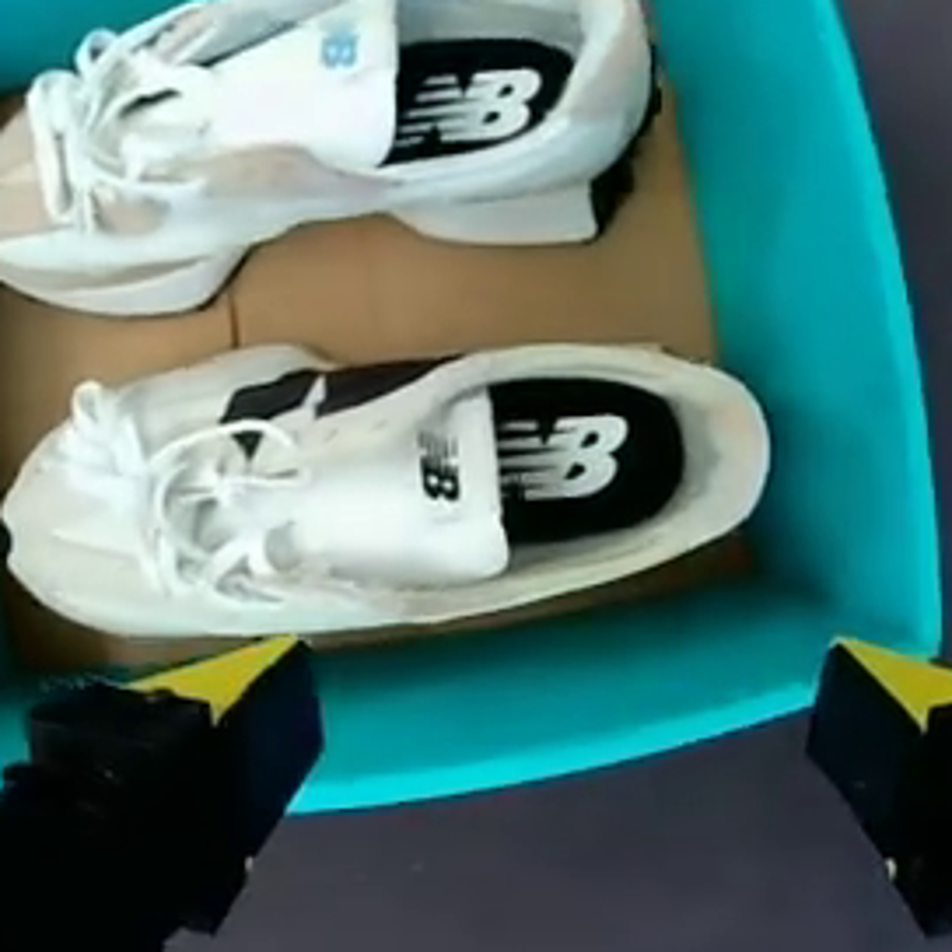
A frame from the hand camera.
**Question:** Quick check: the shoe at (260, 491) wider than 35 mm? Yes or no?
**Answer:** Yes

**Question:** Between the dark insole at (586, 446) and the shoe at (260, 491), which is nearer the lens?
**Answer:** The shoe

